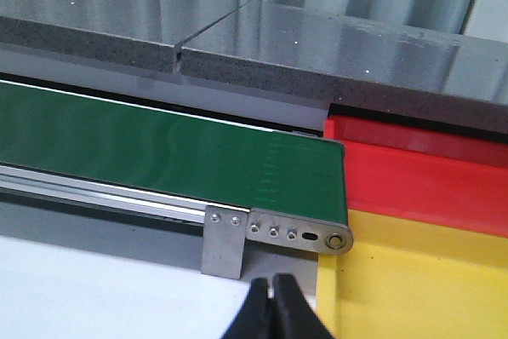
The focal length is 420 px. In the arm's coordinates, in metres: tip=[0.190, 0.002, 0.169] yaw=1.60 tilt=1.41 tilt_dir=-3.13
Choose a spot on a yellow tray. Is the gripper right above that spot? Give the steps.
Yellow tray: pixel (436, 307)
Where the gripper would land: below the picture
Offset right in the picture ≈ 0.150 m
Offset up in the picture ≈ 0.175 m
Picture right, in the arm's axes = (cos(yaw), sin(yaw)) = (cos(1.60), sin(1.60)) = (-0.029, 1.000)
Picture up, in the arm's axes = (-sin(yaw), cos(yaw)) = (-1.000, -0.029)
Move = offset right × picture right + offset up × picture up = 0.150 × (-0.029, 1.000) + 0.175 × (-1.000, -0.029) = (-0.179, 0.145) m
Goal = tip + move = (0.190, 0.002) + (-0.179, 0.145) = (0.011, 0.147) m
Length of the move = √((-0.179)² + 0.145²) = 0.230 m
Lined up (within 0.02 m)? 0.230 ≥ 0.02, so no
